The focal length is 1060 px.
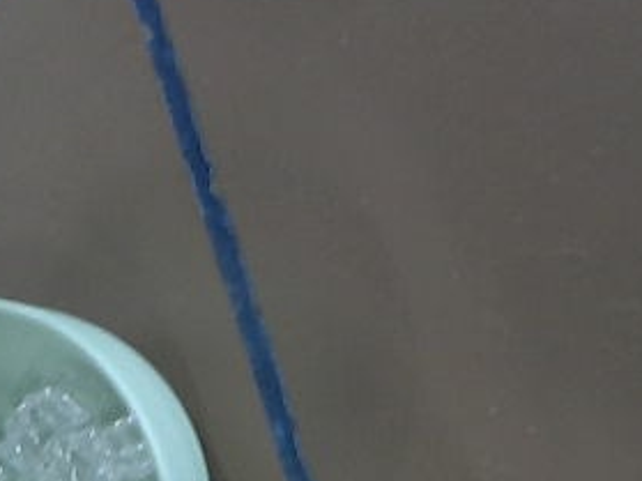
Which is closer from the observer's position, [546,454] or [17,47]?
[546,454]

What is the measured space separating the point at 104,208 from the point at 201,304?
5.1 cm

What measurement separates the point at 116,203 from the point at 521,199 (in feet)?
0.47

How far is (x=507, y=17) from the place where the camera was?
311 mm

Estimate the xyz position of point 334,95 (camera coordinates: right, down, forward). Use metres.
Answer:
(0.004, -0.046, 0.335)

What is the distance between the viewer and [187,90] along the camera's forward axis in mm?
357

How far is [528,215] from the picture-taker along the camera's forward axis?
0.31 m

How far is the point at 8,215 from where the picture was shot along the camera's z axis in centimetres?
39.0

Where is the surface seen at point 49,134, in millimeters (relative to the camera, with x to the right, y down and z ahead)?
(-97, -38, 382)

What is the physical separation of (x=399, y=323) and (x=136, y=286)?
3.81 inches

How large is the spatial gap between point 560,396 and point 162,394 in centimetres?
11.9

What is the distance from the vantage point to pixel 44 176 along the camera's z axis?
0.38 m

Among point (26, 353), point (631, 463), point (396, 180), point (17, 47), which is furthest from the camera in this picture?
point (17, 47)

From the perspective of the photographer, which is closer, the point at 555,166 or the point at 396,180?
the point at 555,166

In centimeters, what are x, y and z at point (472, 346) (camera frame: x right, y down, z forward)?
(4.5, 3.2, 31.8)

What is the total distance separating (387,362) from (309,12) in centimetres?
11.3

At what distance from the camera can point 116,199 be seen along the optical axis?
371mm

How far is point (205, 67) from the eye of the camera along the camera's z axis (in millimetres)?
354

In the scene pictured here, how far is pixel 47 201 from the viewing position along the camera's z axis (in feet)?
1.26

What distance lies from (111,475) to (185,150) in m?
0.11

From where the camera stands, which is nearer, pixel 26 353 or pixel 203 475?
pixel 203 475

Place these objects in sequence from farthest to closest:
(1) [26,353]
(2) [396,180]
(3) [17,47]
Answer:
(3) [17,47] → (1) [26,353] → (2) [396,180]

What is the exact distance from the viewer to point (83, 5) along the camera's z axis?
0.37 meters
